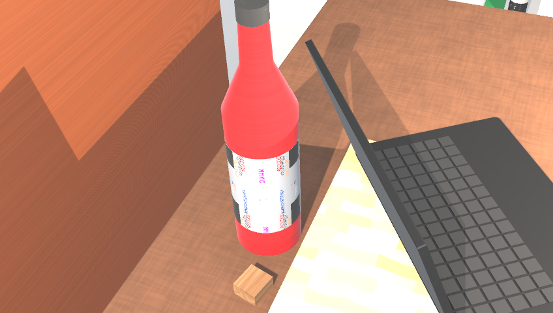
Query: For the laptop at 463,210 and the bottle at 262,139, whose distance to the camera is larger?
Result: The laptop is deeper.
Query: Determine whether the block at 253,285 is positioned at a distance of less than 0.93m from the camera.
Result: yes
Query: From the camera, how far is the surface at 246,242? Roughly is fine.
Result: I'd say 0.72m.
Query: How much distance lies between the surface at 247,299 and the surface at 478,79, point to point? Roughly is fine.
Result: It comes to 0.50m.
Query: Give an estimate of the distance between the laptop at 463,210 and the bottle at 262,139. Roughly is fine.
Result: It comes to 0.28m.
Query: How far away from the viewer does the surface at 478,79 sit? Roughly is fine.
Result: Roughly 0.95m from the viewpoint.
Query: Work out whether the surface at 264,272 or the surface at 435,74 is the more distant one.
Result: The surface at 435,74, I'd say.
Query: The surface at 247,299 is how far from the camera? Roughly is fine.
Result: About 0.68m from the camera.
